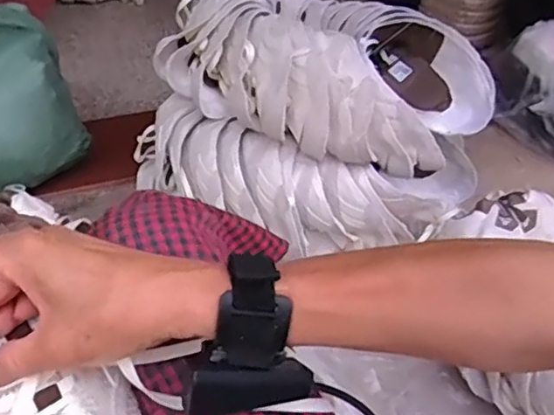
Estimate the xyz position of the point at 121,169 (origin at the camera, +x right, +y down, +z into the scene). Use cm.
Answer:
(-29.0, -7.1, 113.4)

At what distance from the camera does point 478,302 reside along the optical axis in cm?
30.0

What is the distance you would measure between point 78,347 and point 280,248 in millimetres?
247

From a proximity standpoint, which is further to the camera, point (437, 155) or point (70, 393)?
point (437, 155)

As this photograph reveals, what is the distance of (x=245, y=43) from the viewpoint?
810mm

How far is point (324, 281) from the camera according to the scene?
1.023 ft

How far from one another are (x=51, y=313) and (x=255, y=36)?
597 mm

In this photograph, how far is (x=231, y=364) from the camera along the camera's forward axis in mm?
331

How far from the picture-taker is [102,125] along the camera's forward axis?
1199mm

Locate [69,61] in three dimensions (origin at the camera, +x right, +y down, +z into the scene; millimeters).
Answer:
(-473, -331, 1384)

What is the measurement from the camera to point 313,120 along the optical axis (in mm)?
796

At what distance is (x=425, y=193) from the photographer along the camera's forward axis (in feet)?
3.43

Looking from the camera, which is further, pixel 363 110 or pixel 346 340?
pixel 363 110

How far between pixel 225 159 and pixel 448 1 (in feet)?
2.99

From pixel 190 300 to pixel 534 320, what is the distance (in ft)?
0.53

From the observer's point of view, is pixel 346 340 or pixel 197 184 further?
pixel 197 184

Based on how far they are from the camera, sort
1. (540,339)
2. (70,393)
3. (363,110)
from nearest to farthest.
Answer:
(540,339) < (70,393) < (363,110)

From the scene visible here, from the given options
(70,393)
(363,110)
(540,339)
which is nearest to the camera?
(540,339)

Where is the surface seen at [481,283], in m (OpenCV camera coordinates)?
(0.096, 0.036, 0.303)

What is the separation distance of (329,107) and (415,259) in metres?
0.50

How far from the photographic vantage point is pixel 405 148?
2.727ft

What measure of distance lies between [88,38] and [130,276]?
4.269 feet

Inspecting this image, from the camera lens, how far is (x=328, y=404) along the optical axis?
80.9 cm
